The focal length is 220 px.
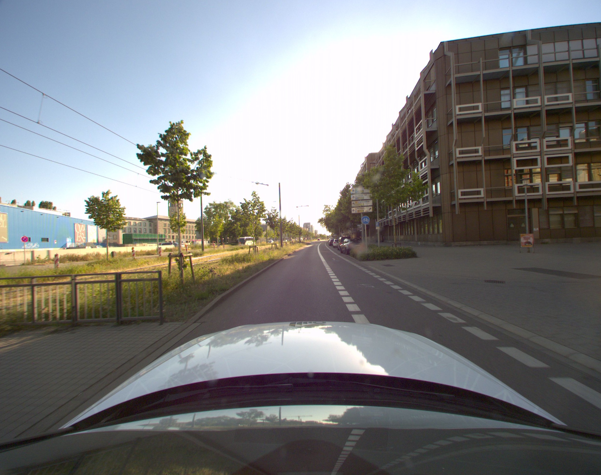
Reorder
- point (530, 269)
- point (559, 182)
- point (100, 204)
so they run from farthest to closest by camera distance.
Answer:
1. point (559, 182)
2. point (100, 204)
3. point (530, 269)

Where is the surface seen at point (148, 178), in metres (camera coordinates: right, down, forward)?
(-4.77, -1.74, 6.88)

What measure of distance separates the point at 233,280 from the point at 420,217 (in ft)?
93.2

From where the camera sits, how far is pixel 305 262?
14593mm

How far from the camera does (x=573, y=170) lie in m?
21.7

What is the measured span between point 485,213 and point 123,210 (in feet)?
107

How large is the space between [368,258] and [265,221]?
14817 millimetres

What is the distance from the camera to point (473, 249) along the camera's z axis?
61.6 ft

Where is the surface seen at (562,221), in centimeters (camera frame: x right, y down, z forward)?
(2498, -141, 2178)

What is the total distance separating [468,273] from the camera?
8609 millimetres

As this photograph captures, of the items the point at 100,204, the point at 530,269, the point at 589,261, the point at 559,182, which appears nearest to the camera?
the point at 530,269

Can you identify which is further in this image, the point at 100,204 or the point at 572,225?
the point at 572,225

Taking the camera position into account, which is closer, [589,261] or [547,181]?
[589,261]

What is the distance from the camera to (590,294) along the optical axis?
5150 millimetres

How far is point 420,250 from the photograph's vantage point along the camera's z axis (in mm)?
20776

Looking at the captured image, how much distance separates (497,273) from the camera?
8307 millimetres

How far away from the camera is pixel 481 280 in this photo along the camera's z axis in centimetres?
739

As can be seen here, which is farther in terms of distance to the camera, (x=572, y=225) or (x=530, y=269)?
(x=572, y=225)

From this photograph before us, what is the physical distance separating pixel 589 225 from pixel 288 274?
100 ft

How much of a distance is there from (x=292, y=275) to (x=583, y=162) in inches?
1221

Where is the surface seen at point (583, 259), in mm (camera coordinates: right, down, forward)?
(13491, 1098, 10883)

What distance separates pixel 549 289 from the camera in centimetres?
579

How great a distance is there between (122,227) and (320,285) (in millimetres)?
18634
